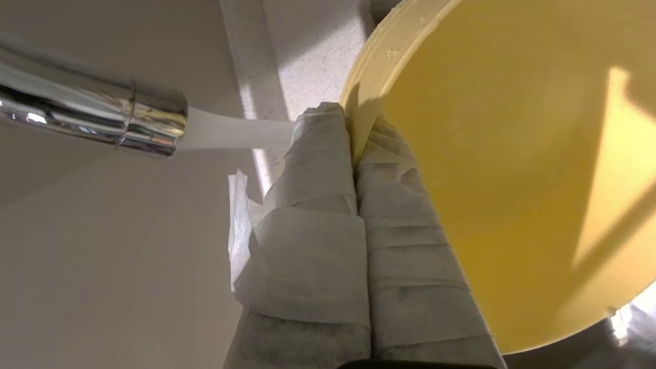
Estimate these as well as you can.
Input: Checking: how far is the spot at (253,43) from my camera right now in cm?
Output: Roughly 63.5cm.
Input: Can you tell me which is farther away, the spot at (83,33) or the spot at (209,73)?
Output: The spot at (209,73) is farther.
Input: So how far away from us is the spot at (264,33) in this picture in cm?
Output: 64.5cm, roughly.
Input: I'd like the distance from the camera to the spot at (232,80). In cm, please.
Output: I'd estimate 62.6cm.
Input: Tell me which of the spot at (46,26) and the spot at (175,34) sits nearer to the lens.
Output: The nearer one is the spot at (46,26).
